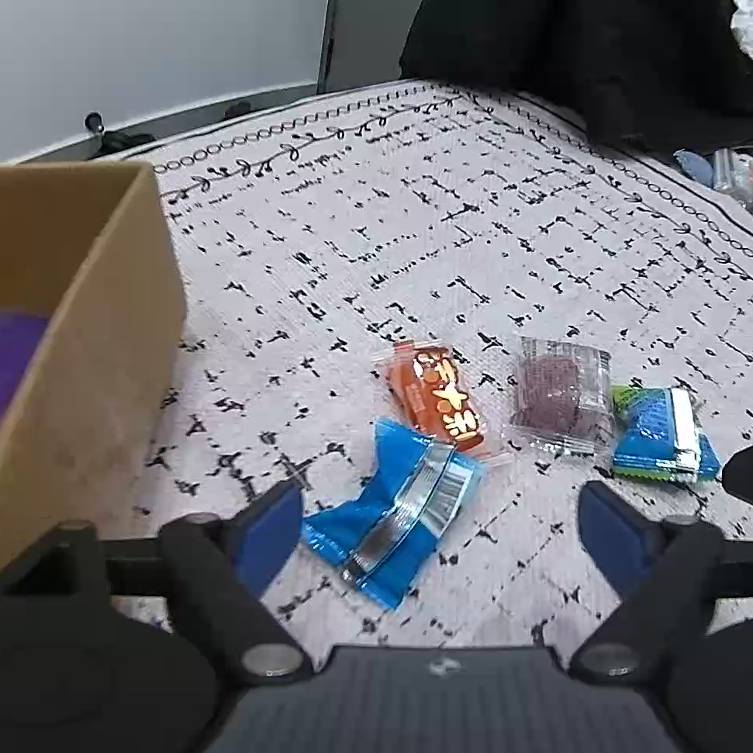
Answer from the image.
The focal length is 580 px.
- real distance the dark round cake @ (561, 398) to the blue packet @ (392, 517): 9cm
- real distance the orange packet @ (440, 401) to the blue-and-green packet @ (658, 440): 9cm
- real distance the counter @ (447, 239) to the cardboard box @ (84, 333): 22cm
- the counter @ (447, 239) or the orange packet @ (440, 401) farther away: the counter
